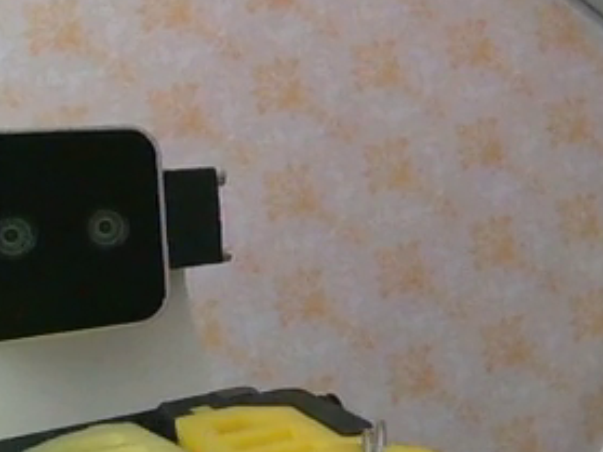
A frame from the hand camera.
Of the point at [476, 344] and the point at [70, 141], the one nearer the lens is the point at [70, 141].
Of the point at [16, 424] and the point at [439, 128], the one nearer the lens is the point at [16, 424].
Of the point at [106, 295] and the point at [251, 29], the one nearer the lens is the point at [106, 295].
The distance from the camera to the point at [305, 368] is 29.7 inches.
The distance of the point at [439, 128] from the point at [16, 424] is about 25.4 inches.
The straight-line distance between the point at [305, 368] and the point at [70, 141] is 23.6 inches.
